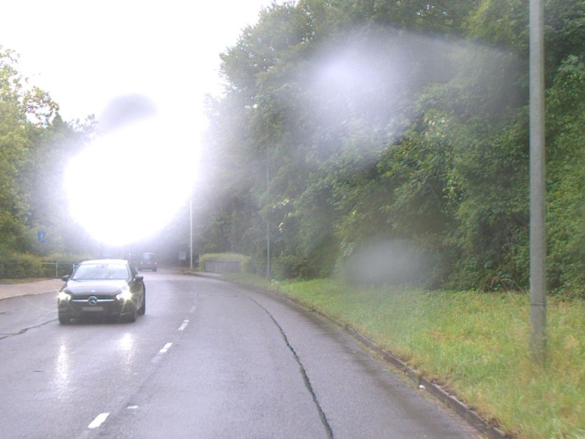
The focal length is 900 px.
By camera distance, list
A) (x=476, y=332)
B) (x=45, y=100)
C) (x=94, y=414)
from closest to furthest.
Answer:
(x=94, y=414)
(x=476, y=332)
(x=45, y=100)

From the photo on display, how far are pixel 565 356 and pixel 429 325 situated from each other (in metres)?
5.47

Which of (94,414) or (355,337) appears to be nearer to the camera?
(94,414)

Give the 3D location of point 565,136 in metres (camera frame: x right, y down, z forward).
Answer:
(5.88, -1.71, 19.60)

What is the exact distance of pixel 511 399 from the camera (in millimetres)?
8079

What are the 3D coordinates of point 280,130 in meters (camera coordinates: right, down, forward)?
(-0.56, -3.94, 42.27)

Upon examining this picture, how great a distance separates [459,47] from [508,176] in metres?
3.94

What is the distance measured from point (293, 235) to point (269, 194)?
11.5ft

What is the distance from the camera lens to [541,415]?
725cm

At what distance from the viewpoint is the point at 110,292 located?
21.3m

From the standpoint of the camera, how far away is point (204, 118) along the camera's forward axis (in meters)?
56.3

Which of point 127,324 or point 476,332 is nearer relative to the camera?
point 476,332

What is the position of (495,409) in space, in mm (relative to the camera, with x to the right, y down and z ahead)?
(1828, 1630, 8083)

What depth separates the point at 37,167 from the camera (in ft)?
154

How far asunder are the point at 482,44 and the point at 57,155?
3161 cm

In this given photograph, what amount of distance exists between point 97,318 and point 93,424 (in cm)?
1352

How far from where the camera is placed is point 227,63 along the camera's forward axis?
2011 inches

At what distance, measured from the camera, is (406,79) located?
3382cm

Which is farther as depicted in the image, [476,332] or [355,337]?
[355,337]

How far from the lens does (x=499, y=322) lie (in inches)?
558

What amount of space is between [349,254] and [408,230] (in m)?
3.20

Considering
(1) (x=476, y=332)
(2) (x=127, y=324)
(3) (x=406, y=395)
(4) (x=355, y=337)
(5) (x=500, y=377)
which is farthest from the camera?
(2) (x=127, y=324)

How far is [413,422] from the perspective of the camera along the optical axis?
830cm
